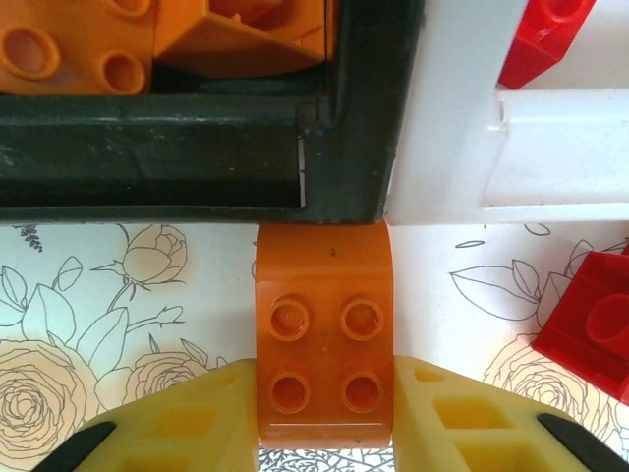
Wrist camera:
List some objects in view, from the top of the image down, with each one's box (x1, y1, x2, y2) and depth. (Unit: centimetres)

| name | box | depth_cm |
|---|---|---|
| red toy block | [498, 0, 596, 88] | 8.0 |
| black plastic bin | [0, 0, 423, 223] | 5.9 |
| white plastic bin | [387, 0, 629, 224] | 6.2 |
| red toy block | [533, 253, 629, 404] | 9.4 |

